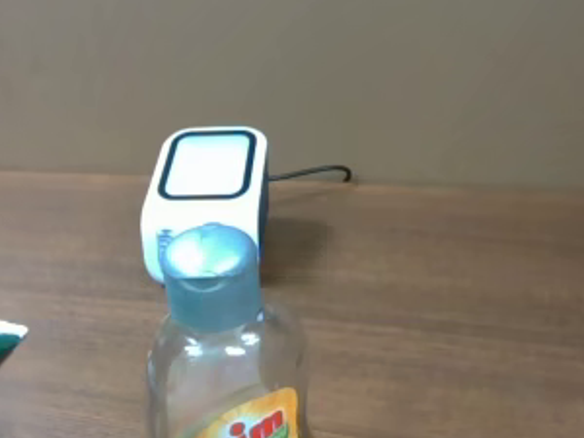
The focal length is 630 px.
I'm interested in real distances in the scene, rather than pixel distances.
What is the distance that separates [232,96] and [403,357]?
13.65 inches

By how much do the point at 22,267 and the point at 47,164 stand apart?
0.767 ft

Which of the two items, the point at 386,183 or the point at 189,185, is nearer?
the point at 189,185

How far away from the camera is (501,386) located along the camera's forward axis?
1.219 ft

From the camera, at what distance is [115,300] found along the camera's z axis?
479mm

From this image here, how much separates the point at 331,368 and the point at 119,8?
1.405 feet

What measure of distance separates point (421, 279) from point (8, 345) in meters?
0.30

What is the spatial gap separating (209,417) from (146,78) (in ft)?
1.65

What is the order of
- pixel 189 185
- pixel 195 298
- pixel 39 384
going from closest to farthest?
pixel 195 298 < pixel 39 384 < pixel 189 185

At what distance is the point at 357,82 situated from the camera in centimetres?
60.4

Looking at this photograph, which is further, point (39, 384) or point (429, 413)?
point (39, 384)

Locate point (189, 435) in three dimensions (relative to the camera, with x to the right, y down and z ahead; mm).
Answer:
(-35, 74, 218)

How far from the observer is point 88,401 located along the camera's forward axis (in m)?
0.38

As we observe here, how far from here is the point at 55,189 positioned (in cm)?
67.8

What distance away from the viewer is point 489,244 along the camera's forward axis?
1.705 ft

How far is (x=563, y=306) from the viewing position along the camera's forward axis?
436 millimetres

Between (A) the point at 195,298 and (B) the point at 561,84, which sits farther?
(B) the point at 561,84

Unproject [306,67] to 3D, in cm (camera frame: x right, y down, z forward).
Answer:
(1.4, -14.7, 60.9)

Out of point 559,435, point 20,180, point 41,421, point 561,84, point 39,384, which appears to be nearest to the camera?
point 559,435

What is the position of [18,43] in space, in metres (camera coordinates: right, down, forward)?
(-0.294, -0.188, 0.670)

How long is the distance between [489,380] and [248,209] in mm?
203

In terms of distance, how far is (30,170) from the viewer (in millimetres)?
739

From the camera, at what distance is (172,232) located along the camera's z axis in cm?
46.8
